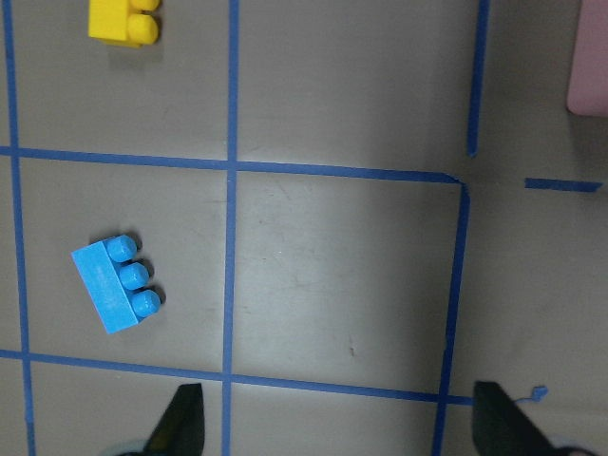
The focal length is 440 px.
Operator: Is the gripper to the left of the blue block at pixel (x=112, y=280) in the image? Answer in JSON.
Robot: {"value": false}
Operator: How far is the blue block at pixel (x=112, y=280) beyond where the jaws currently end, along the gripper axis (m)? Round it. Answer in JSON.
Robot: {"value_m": 0.29}
